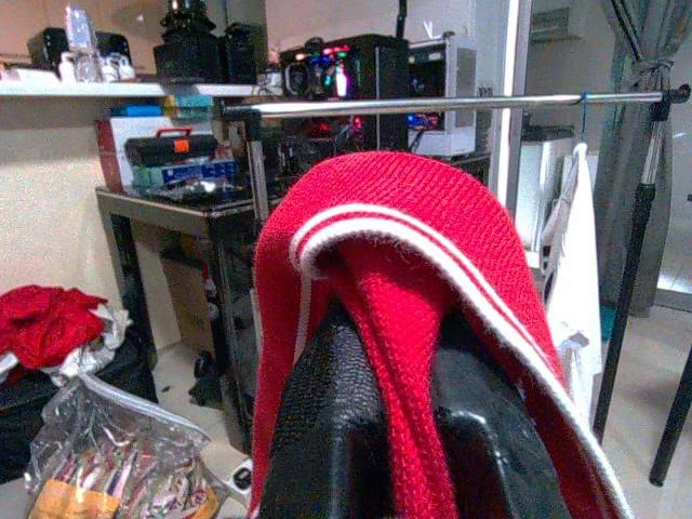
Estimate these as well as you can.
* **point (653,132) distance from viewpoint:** 0.775 m.
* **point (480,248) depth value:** 0.073 m.
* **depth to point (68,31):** 1.311 m.
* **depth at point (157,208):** 1.122 m.
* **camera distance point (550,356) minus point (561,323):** -0.584 m.
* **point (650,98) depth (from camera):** 0.762 m.
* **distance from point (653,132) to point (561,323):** 0.413 m.
